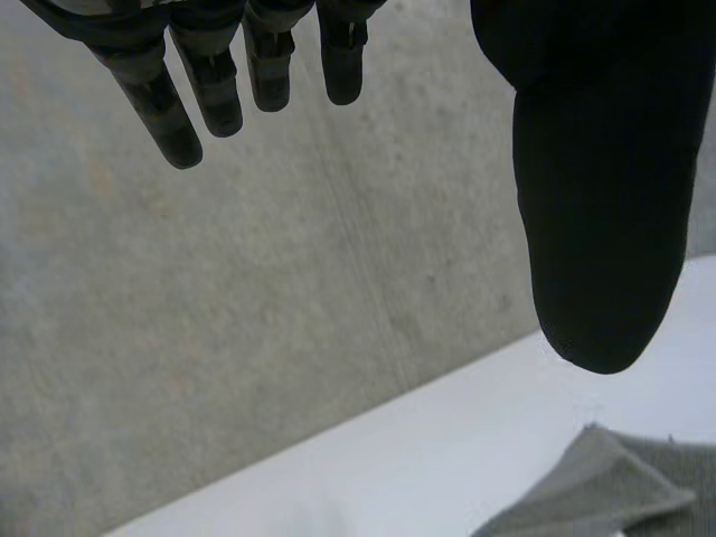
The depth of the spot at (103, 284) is 0.574m.
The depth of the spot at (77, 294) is 0.566m.
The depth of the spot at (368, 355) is 0.678m.
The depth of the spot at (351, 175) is 0.662m.
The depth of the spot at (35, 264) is 0.552m.
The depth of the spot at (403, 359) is 0.694m.
